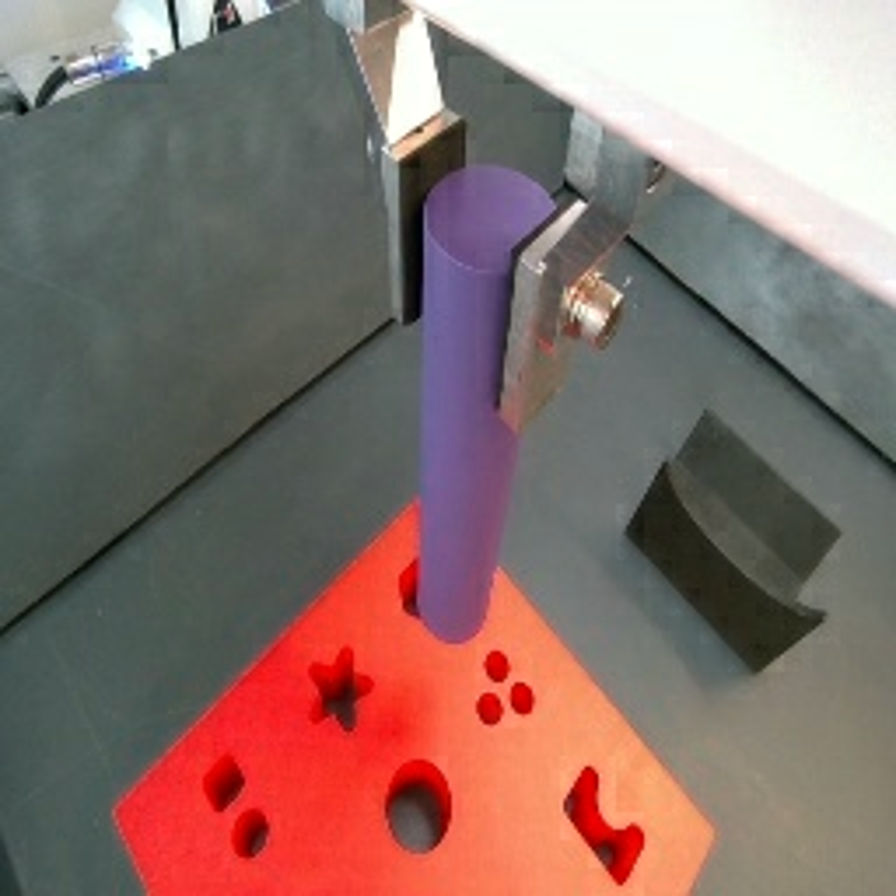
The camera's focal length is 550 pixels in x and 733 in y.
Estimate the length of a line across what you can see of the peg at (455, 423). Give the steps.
Actual size ≈ 16.2 cm
Edge pixels: (424, 624), (496, 164)
Apparent size = √((496 - 424)² + (624 - 164)²) = 466 px
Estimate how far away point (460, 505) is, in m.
0.186
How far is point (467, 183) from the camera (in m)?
0.143
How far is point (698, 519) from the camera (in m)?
0.375
